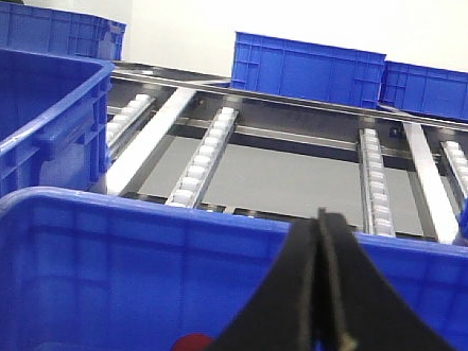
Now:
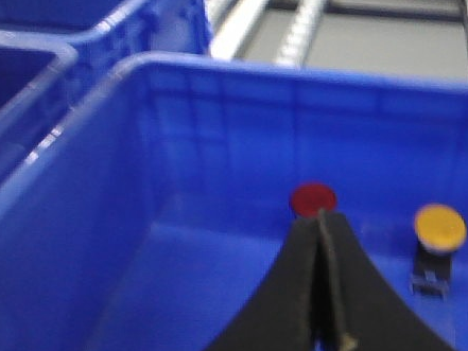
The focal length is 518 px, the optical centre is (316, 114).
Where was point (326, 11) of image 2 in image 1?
[229, 142]
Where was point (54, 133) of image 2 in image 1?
out of view
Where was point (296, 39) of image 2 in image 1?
[197, 171]
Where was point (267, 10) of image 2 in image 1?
[172, 137]
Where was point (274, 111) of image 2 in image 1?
[163, 254]
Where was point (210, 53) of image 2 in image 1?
[105, 182]
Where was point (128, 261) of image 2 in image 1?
out of view
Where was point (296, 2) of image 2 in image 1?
[202, 132]
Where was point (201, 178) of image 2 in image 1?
[74, 323]
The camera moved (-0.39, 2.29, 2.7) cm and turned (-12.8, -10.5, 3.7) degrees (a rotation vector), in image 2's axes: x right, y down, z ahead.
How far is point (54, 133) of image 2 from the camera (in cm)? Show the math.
Same point in image 1: out of view, so can't triangulate
Depth by eye ~ 34.5 cm
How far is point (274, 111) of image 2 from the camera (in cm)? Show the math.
Same point in image 1: (163, 254)
Lens distortion: small
Without the rotation = (163, 254) rotated by (12.8, 10.5, -3.7) degrees = (271, 138)
Disparity in y = 138 - 111 = 27 px
Pixels from centre = 138 - 114 = 24 px
Depth = (focal length * move down - pixels from centre * move ahead) / disparity = (518 * 2.29 - 24 * 2.7) / 27 = (1186.22 - 64.8) / 27 = 1121.42 / 27 = 41.5 cm
